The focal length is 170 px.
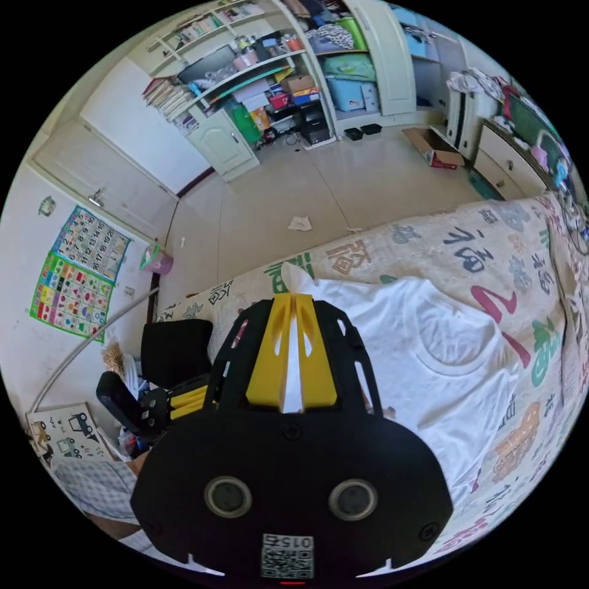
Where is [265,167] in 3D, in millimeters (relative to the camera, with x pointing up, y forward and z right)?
(1167, 1278, -245)

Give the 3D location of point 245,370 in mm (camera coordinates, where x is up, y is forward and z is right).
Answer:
(-31, 67, -20)

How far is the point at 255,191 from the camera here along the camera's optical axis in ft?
3.938

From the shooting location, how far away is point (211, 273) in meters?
1.094

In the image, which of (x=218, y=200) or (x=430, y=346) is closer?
(x=430, y=346)

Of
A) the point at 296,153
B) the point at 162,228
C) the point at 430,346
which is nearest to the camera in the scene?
the point at 430,346

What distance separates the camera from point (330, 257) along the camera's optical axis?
318 millimetres

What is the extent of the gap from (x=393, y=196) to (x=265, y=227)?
80.0cm

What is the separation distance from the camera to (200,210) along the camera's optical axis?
57.71 inches

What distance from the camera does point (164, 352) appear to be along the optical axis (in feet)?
1.116

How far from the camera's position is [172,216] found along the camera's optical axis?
1719 millimetres

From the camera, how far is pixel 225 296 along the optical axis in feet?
1.220

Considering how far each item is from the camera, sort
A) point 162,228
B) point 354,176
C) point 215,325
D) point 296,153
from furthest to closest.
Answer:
point 162,228, point 296,153, point 354,176, point 215,325

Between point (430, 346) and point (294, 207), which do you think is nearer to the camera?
point (430, 346)

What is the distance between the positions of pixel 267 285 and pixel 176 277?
1321 millimetres

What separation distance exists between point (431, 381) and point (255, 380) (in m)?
0.268

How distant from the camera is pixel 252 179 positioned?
50.40 inches

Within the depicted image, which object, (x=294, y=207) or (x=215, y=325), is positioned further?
(x=294, y=207)

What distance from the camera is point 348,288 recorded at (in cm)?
27.6

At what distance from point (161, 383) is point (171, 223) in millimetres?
2094

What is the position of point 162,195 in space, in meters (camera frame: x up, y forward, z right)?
(1.286, 1.576, -1.640)

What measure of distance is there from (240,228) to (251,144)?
3.179 ft

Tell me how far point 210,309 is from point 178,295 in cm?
106.9
